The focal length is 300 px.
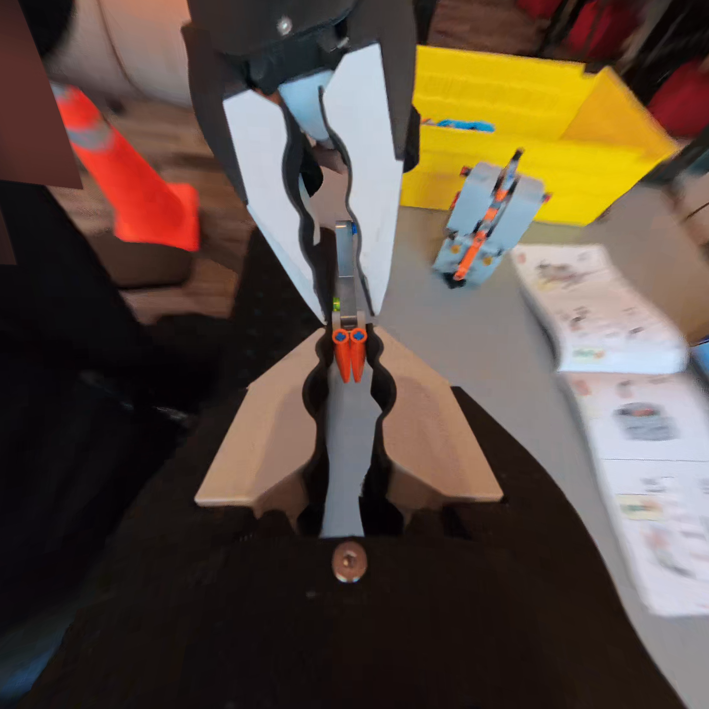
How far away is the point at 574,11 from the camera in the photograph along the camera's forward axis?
271.4 cm

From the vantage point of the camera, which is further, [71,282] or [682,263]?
[682,263]

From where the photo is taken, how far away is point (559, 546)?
0.183 feet

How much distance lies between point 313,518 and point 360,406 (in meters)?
0.096

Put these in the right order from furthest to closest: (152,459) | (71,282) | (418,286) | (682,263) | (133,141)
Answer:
(133,141)
(682,263)
(418,286)
(152,459)
(71,282)

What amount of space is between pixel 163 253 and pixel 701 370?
67.8cm

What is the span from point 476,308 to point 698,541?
10.00 inches

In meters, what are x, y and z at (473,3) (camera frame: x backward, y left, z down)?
(-3.124, -1.247, -3.682)

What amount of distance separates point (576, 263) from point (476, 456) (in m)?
0.410

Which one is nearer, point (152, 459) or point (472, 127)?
point (152, 459)

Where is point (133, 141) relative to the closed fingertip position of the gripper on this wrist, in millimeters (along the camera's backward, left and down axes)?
(-1429, 1176, -1121)

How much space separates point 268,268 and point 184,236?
3.801 feet

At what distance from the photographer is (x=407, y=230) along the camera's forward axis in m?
0.382

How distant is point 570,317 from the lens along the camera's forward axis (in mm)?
308

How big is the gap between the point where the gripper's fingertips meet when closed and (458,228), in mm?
188

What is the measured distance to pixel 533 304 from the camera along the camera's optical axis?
33.3cm

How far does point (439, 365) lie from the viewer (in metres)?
0.292

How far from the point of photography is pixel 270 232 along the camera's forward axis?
0.133m

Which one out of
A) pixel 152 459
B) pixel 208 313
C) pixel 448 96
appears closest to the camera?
pixel 152 459

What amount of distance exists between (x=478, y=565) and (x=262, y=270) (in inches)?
12.10

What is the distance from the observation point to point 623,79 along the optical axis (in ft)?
7.451

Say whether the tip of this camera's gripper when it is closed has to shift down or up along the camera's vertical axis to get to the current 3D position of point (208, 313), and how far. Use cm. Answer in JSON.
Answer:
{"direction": "up", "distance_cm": 14.3}

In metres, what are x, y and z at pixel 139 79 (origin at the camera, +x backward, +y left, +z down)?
(-0.274, 0.198, -0.253)

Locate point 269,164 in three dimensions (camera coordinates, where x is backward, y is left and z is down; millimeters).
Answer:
(-126, 36, -81)

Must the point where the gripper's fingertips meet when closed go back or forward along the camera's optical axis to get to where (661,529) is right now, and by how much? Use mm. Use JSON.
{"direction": "forward", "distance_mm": 78}

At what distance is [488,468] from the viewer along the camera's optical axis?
0.070 metres

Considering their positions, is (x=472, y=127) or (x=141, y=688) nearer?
(x=141, y=688)
